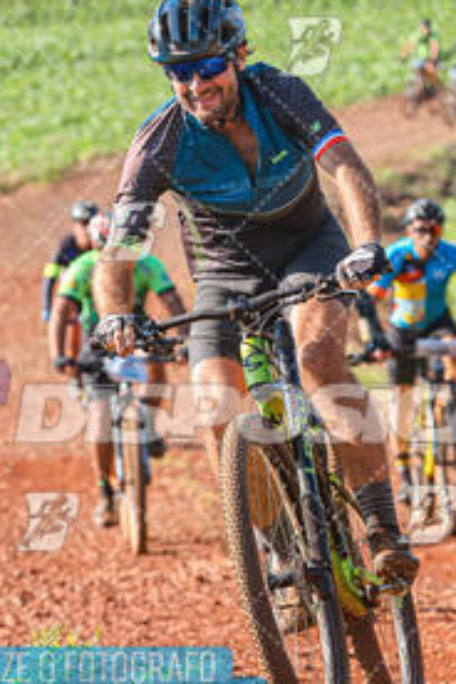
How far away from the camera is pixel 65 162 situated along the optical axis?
3276cm

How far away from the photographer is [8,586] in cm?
1051

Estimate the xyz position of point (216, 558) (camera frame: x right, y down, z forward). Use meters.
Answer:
(-0.08, 1.54, 11.44)

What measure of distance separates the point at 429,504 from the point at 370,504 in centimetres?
573

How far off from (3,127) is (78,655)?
3088cm

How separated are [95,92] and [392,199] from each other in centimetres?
1422

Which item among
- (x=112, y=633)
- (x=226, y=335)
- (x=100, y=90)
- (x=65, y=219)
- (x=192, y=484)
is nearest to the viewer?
(x=226, y=335)

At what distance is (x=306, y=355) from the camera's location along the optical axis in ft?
19.5

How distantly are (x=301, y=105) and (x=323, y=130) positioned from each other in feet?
0.41

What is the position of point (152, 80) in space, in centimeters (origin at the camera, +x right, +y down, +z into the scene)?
(-188, -649, 3940)

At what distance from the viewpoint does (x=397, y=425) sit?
11.9 meters

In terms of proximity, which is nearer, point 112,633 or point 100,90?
point 112,633

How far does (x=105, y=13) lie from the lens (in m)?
50.5

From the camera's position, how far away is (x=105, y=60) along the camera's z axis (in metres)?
42.6

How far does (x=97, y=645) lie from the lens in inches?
323

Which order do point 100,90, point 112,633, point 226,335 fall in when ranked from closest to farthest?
point 226,335 → point 112,633 → point 100,90

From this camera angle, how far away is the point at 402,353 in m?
11.9

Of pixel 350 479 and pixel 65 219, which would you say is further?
pixel 65 219

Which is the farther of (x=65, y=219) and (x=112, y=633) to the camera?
(x=65, y=219)

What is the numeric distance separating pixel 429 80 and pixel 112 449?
2076 cm

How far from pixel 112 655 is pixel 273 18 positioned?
40.5 meters

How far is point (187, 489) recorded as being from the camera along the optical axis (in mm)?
14497

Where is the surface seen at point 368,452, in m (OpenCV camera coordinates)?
(0.54, 0.43, 6.18)
